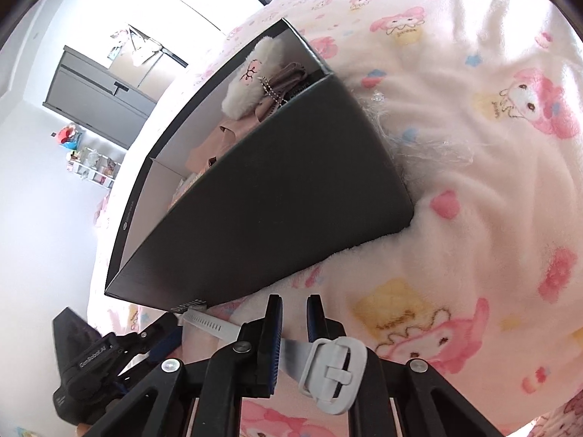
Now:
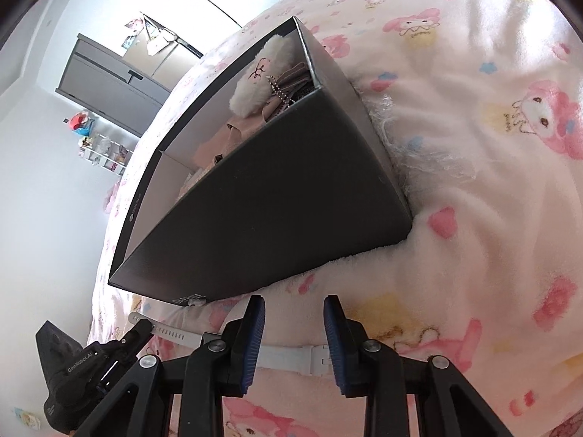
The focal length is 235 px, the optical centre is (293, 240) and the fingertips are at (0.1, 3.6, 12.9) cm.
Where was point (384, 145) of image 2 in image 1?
[381, 136]
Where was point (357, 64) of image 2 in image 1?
[346, 63]
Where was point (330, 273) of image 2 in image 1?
[337, 264]
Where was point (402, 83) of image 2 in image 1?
[391, 79]
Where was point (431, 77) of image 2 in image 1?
[420, 72]
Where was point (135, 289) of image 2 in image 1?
[132, 298]
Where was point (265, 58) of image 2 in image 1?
[256, 60]
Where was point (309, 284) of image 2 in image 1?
[316, 276]
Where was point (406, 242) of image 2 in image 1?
[410, 227]
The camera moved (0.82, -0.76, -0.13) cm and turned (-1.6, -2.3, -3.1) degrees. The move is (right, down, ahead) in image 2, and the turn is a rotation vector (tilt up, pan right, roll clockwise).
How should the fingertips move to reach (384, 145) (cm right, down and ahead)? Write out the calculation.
Same point in image 1: (381, 136)
Lens distortion: noticeable, but triangulation still works here
Without the rotation = (381, 136) rotated by (1.6, 2.3, 3.1) degrees = (399, 132)
Disparity in x = 399 - 384 = 15 px
Pixels from centre = 399 - 293 = 106 px
Depth = (focal length * move right - pixels from centre * move ahead) / disparity = (235 * 0.82 - 106 * (-0.13)) / 15 = (192.7 - (-13.78)) / 15 = 206.48 / 15 = 13.8 cm
Right of the camera ~ 6.0 cm
Down from the camera ~ -6.3 cm
From the fingertips = (right, down, depth) - fingertips = (6.0, -6.3, 13.8) - (0.1, 3.6, 12.9) = (5.9, -9.9, 0.9) cm
Is that point where the fingertips would close? no
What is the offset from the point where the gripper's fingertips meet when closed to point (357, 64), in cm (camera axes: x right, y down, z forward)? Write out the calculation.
Same point in image 1: (346, 63)
Lens distortion: noticeable, but triangulation still works here
Without the rotation = (346, 63) rotated by (1.6, 2.3, 3.1) degrees = (367, 54)
Disparity in x = 367 - 357 = 10 px
Pixels from centre = 367 - 293 = 74 px
Depth = (focal length * move right - pixels from centre * move ahead) / disparity = (235 * 0.82 - 74 * (-0.13)) / 10 = (192.7 - (-9.62)) / 10 = 202.32 / 10 = 20.2 cm
Right of the camera ~ 7.3 cm
Down from the camera ~ -19.9 cm
From the fingertips = (right, down, depth) - fingertips = (7.3, -19.9, 20.2) - (0.1, 3.6, 12.9) = (7.2, -23.5, 7.3) cm
Is that point where the fingertips would close? no
